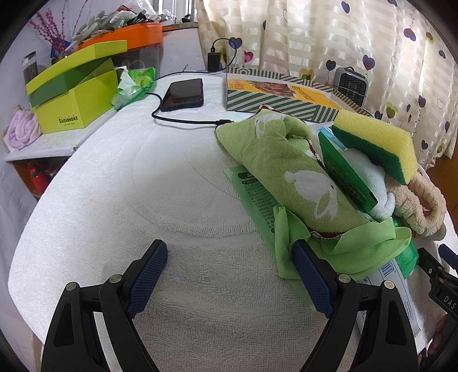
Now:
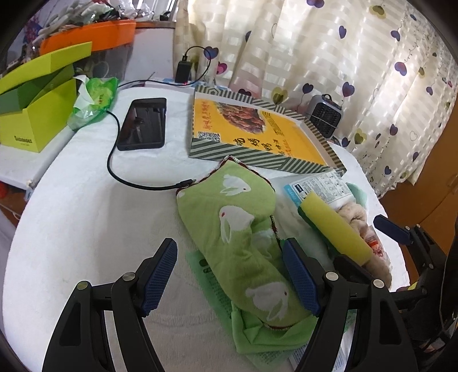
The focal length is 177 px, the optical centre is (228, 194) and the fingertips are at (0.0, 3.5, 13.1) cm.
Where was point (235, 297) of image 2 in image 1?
[273, 182]
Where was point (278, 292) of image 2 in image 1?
[323, 182]
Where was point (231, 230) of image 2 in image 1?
[265, 123]
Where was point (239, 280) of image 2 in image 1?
[276, 160]
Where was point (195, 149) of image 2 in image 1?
[231, 100]
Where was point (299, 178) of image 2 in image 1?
[332, 123]
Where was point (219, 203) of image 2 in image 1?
[254, 119]
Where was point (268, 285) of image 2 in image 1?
[310, 172]
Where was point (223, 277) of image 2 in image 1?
[259, 165]
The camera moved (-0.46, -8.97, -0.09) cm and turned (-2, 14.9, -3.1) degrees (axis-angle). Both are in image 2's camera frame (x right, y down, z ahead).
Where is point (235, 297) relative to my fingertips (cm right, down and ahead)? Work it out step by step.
In image 1: (273, 182)
Lens distortion: too large to triangulate
Estimated depth ~ 12.0 cm
Right of the camera ~ 0.5 cm
Down from the camera ~ 7.9 cm
From the fingertips = (right, down, depth) - fingertips = (0.5, 7.9, 12.0) - (0.0, 3.5, 13.1) = (0.5, 4.4, -1.1) cm
Would closing now pinch that exact spot? no
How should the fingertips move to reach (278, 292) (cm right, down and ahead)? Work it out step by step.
In image 1: (323, 182)
Lens distortion: too large to triangulate
Estimated depth ~ 12.4 cm
Right of the camera ~ 4.0 cm
Down from the camera ~ 8.0 cm
From the fingertips = (right, down, depth) - fingertips = (4.0, 8.0, 12.4) - (0.0, 3.5, 13.1) = (4.0, 4.5, -0.7) cm
Would closing now pinch that exact spot? no
